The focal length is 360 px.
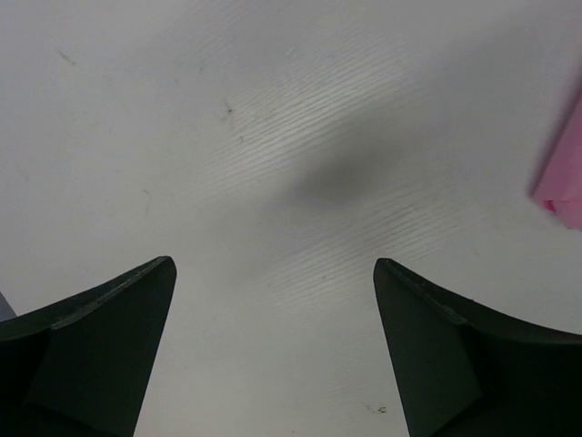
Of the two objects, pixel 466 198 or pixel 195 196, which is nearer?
pixel 466 198

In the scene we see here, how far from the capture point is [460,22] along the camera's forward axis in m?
0.217

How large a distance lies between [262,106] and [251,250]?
109mm

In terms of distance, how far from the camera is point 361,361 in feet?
0.956

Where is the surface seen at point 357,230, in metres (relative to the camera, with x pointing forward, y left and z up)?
(0.263, -0.052, -0.005)

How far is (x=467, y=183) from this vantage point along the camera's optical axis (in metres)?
0.241

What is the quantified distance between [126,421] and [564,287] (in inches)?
11.17

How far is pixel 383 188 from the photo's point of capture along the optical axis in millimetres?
251

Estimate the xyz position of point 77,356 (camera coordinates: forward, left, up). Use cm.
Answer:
(8.2, 4.9, -3.1)

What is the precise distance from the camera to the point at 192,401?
1.092 ft

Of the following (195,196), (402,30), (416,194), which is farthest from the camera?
(195,196)

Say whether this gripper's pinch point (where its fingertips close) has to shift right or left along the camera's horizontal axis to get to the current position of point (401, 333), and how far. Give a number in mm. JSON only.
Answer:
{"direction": "right", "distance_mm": 43}

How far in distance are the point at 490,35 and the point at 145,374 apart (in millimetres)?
260

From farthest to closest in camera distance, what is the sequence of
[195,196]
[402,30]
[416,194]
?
[195,196] → [416,194] → [402,30]

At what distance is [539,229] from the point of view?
0.242m

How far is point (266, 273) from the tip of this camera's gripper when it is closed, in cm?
13.8

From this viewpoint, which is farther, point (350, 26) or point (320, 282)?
point (320, 282)

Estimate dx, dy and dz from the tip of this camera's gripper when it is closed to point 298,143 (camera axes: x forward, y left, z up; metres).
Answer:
(0.104, -0.014, 0.075)

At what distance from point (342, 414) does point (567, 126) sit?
0.276 m

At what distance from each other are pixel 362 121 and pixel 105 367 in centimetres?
20.9

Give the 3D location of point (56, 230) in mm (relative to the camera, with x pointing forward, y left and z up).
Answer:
(307, 201, -6)

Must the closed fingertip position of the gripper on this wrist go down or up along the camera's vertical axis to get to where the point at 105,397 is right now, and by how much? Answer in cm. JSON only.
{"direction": "down", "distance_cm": 3.0}

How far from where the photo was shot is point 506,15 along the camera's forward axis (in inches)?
8.36

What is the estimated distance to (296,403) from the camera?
0.314 m

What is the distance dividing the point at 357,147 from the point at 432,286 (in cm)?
15.8

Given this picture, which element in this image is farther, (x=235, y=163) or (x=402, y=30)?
(x=235, y=163)

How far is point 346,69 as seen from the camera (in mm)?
235
